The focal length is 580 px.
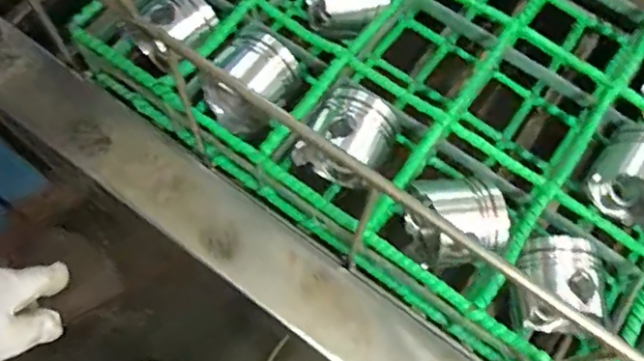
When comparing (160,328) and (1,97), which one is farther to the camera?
(160,328)

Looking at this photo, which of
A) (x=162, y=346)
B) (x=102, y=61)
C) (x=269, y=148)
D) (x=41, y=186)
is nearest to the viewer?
(x=269, y=148)

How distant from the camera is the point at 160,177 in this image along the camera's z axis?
646 mm

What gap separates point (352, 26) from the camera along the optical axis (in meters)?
0.707

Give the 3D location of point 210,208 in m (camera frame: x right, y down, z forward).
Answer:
(-0.122, 0.031, 0.638)

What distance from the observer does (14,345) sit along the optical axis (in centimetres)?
45.0

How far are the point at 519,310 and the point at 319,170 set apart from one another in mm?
263

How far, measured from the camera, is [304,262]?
2.048 feet

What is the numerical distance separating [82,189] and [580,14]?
848 millimetres

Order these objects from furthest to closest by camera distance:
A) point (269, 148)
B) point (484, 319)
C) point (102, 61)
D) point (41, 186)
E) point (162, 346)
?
point (162, 346) → point (41, 186) → point (102, 61) → point (269, 148) → point (484, 319)

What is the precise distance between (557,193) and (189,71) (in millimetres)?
413

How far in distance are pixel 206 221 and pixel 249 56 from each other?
0.193m

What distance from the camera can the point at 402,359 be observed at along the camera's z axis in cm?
58.8

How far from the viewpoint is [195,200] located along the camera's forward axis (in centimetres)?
64.1

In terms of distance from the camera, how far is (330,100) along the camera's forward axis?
0.651m

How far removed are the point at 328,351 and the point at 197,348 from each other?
712 mm

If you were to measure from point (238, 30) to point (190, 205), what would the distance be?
21.8cm

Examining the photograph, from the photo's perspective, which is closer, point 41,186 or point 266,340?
point 41,186

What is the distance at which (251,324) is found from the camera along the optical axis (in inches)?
49.53

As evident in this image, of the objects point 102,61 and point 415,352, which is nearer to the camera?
point 415,352

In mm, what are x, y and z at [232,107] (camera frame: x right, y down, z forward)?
(-104, -85, 676)

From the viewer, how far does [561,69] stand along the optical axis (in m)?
0.782

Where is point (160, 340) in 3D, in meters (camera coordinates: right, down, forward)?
(-0.340, 0.335, 1.223)
